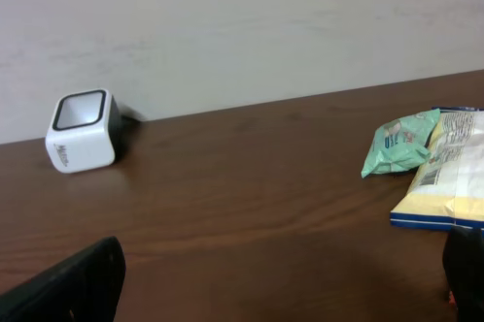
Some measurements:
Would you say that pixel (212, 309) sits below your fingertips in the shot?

Yes.

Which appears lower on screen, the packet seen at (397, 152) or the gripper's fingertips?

The gripper's fingertips are lower in the picture.

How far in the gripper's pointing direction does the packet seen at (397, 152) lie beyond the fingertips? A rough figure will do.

Approx. 10 in.

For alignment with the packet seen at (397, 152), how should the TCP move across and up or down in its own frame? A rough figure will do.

You'd move 6 in to the right and 4 in down.

